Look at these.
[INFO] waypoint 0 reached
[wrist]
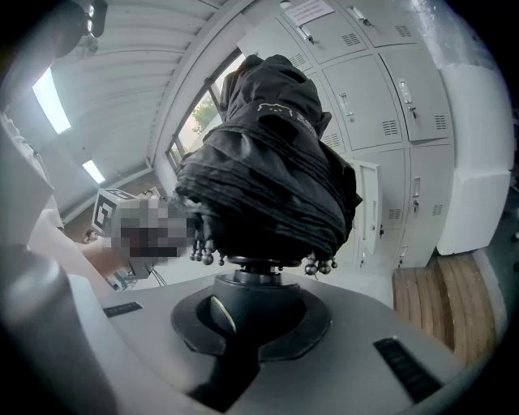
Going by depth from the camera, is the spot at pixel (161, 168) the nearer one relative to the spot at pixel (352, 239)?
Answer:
no
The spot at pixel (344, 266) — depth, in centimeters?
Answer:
Looks like 85.7 centimeters.
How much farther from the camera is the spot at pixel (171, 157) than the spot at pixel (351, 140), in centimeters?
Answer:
Around 268.9 centimeters deeper.
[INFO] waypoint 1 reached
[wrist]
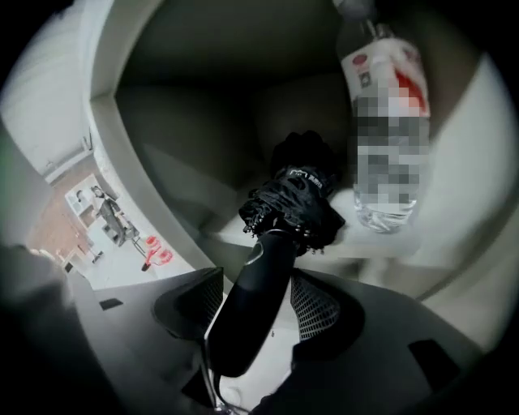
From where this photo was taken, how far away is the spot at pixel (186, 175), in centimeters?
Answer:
I'd estimate 17.6 centimeters.
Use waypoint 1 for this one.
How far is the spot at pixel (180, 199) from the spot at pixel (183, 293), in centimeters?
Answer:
About 14.8 centimeters, straight-line.
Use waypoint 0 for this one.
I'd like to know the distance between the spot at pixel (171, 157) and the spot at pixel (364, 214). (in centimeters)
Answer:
Straight line: 447.4 centimeters.
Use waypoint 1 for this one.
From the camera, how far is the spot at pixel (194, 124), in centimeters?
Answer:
It's roughly 17.8 centimeters from the lens.
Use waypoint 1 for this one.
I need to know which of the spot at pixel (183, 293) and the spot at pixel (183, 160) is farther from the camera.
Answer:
The spot at pixel (183, 160) is deeper.
